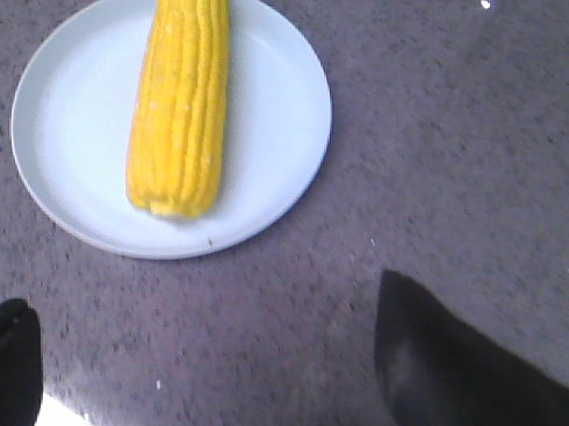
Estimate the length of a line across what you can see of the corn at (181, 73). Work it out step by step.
Actual size ~ 4.8 cm
Edge pixels: (142, 70), (227, 78)
Size in pixels = sqrt((227 - 142)**2 + (78 - 70)**2) = 85 px
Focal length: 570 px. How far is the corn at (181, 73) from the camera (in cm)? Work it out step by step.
Distance = focal length * actual size / size in pixels = 570 * 4.8 / 85 = 32.2 cm
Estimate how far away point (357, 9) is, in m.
0.38
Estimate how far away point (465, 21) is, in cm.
37.1
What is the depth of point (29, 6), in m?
0.39
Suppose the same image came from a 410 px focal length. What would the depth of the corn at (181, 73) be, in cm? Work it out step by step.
Distance = focal length * actual size / size in pixels = 410 * 4.8 / 85 = 23.2 cm
